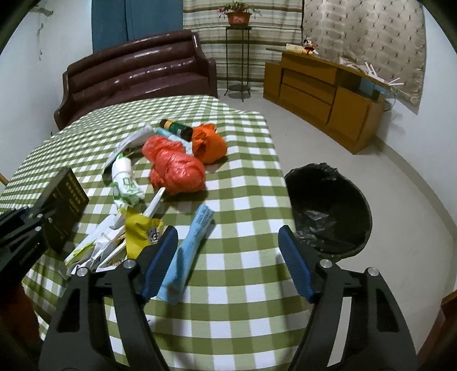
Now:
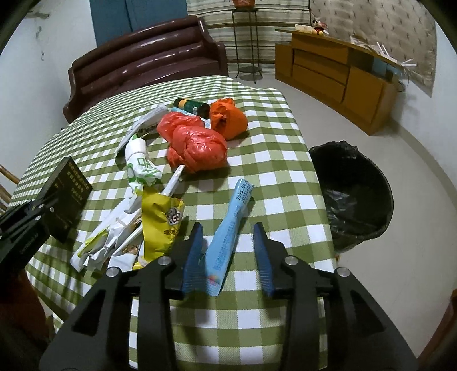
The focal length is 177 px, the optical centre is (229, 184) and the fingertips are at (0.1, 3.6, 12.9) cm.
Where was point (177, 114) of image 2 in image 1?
[161, 138]
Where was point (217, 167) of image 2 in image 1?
[196, 190]
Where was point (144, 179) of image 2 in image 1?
[128, 198]
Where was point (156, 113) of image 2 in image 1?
[142, 134]
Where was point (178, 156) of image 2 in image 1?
[160, 179]
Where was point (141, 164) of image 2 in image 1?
[126, 183]
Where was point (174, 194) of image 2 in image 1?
[155, 214]
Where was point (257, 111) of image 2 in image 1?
[237, 136]
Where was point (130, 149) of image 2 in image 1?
[116, 168]
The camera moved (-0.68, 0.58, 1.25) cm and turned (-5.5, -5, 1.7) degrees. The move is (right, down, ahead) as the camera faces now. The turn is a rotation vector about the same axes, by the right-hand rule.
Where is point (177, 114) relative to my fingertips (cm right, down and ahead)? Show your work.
Match in image 1: (161, 138)
Lens distortion: small
With the camera's turn undone = (161, 138) rotated by (5.5, 5, -1.7) degrees = (175, 123)
Shift in y = 123 - 114 = 9 px, too small to triangulate
Estimated depth ≈ 15.3 cm
Right of the camera ≈ -4.9 cm
Down from the camera ≈ -6.7 cm
From the fingertips = (right, down, depth) - fingertips = (-4.9, -6.7, 15.3) - (0.1, 3.6, 12.9) = (-5.0, -10.3, 2.4) cm
Is that point where the fingertips would close? no
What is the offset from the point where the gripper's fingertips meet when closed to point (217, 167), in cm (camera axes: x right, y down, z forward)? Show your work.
Match in image 1: (196, 190)
Lens distortion: small
With the camera's turn undone = (196, 190) rotated by (5.5, 5, -1.7) degrees = (212, 174)
Shift in y = 174 - 167 = 7 px, too small to triangulate
Estimated depth ≈ 14.6 cm
Right of the camera = (x - centre x) × depth / focal length = (217 - 229) × 14.6 / 177 = -1.0 cm
Down from the camera = (y - centre y) × depth / focal length = (167 - 184) × 14.6 / 177 = -1.4 cm
From the fingertips = (right, down, depth) - fingertips = (-1.0, -1.4, 14.6) - (0.1, 3.6, 12.9) = (-1.1, -5.0, 1.7) cm
Is that point where the fingertips would close? no
